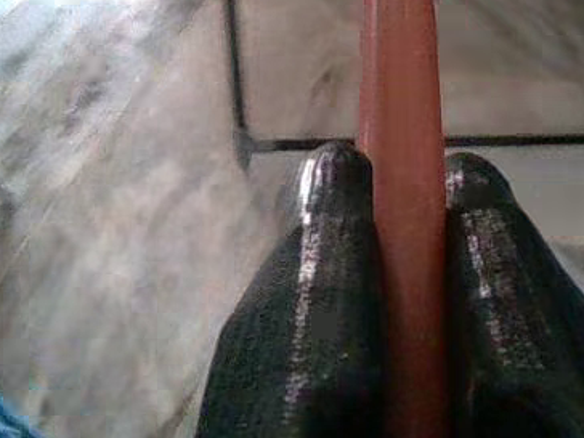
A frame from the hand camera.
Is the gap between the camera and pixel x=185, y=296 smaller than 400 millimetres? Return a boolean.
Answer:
false
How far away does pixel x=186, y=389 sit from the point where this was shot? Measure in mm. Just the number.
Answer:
766
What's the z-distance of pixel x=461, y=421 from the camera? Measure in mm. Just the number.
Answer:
62
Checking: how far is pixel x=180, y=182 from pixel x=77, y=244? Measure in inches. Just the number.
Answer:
6.0
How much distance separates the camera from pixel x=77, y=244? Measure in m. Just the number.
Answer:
0.865
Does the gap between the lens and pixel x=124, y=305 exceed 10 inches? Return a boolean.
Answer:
true
